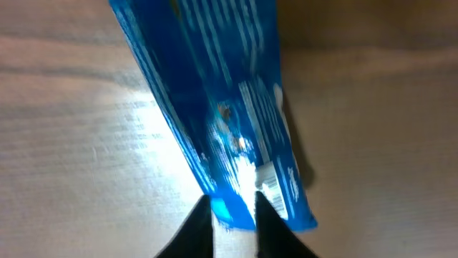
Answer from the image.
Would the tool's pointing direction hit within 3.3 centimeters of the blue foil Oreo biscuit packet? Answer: nope
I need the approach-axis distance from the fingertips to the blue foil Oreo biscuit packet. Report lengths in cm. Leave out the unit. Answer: 1.5
